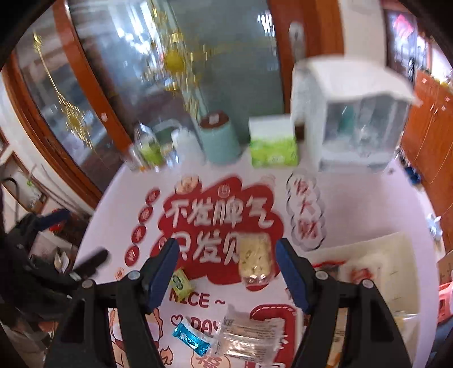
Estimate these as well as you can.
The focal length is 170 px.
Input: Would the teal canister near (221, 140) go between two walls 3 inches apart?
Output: no
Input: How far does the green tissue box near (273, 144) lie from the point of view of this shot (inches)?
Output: around 17.2 inches
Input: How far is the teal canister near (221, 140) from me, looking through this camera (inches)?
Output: around 18.2 inches
